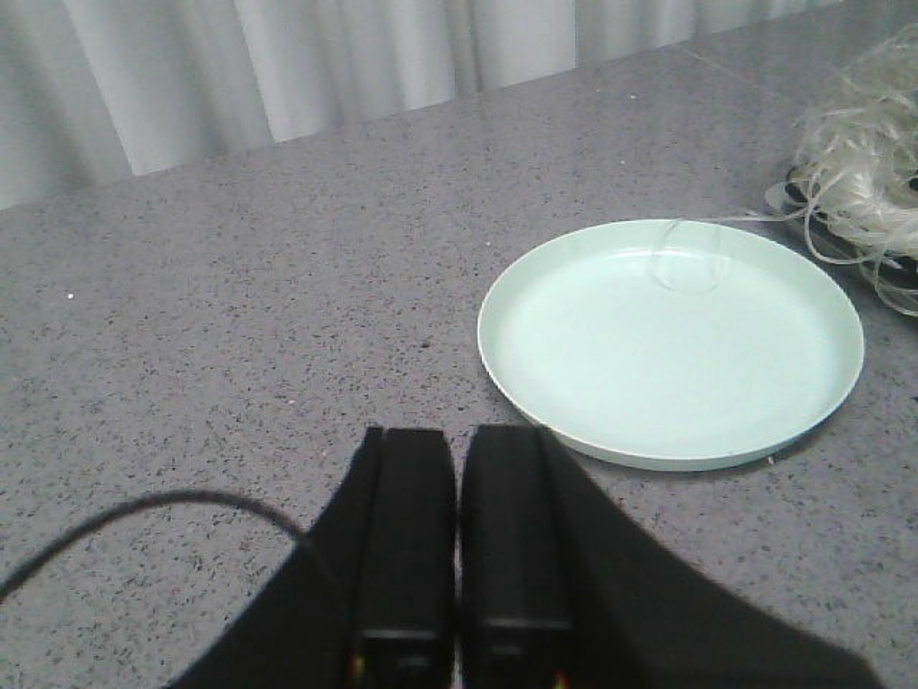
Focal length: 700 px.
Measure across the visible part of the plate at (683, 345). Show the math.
Actual size ≈ 17.8 cm
Opposite edges: (478, 345), (862, 345)
Size in the image = 862 - 478 = 384 px
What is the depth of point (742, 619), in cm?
6.6
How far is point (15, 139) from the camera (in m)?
0.60
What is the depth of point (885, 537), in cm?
27.1
